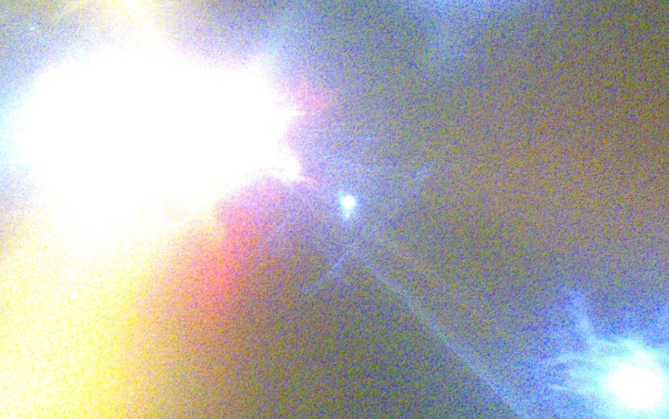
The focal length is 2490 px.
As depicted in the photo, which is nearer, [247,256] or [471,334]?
[471,334]

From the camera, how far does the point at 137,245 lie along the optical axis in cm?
3710

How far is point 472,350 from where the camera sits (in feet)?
53.2

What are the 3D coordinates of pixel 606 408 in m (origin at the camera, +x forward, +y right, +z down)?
(11.05, 1.19, 0.87)

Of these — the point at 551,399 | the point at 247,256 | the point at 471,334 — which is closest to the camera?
the point at 551,399

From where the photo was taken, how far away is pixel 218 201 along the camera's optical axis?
1467 inches

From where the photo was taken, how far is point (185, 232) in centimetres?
3731

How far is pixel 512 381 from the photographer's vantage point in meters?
14.1

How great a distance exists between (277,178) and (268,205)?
45 cm

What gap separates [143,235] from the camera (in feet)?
123

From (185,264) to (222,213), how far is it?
94 cm

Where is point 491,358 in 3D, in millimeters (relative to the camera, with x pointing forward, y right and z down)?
(15619, 976, 921)

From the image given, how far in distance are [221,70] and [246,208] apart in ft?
6.88

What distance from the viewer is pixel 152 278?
37.2 metres

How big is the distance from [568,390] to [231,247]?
24.3m

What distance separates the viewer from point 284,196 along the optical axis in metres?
37.4

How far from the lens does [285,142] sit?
37.4 meters

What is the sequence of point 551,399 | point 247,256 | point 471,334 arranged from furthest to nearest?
point 247,256 > point 471,334 > point 551,399

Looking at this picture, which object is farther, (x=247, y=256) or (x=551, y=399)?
(x=247, y=256)

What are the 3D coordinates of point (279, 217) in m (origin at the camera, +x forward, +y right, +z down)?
(37.52, -0.82, 0.12)

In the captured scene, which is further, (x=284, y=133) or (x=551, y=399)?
(x=284, y=133)

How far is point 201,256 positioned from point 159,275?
691 millimetres

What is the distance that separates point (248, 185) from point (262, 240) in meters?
0.85
